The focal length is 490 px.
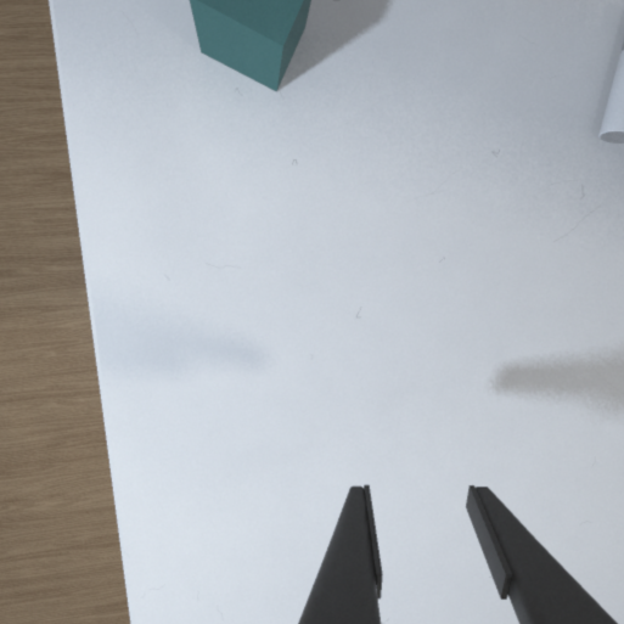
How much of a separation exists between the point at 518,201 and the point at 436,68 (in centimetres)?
6.5

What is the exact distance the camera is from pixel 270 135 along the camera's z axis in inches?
7.84

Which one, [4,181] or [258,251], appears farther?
[4,181]

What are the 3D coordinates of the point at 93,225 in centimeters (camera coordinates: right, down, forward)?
(-8.5, -3.4, 19.3)

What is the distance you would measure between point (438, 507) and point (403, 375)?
0.207 ft

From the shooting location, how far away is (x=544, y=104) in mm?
212

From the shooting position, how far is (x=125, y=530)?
204 mm

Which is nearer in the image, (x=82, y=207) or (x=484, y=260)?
(x=82, y=207)

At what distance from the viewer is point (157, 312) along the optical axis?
7.83 inches

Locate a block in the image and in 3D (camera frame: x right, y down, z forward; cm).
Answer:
(251, 26), at (-1.9, -9.0, 15.7)

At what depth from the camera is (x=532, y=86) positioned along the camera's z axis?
211 millimetres

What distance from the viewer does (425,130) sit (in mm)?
207

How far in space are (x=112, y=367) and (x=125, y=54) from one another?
121 mm

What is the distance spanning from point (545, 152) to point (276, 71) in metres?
0.12

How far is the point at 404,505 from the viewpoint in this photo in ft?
0.71

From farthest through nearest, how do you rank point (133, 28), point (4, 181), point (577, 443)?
point (4, 181) → point (577, 443) → point (133, 28)

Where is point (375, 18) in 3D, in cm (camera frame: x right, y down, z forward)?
(2.5, -11.7, 20.1)

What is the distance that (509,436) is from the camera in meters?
0.22
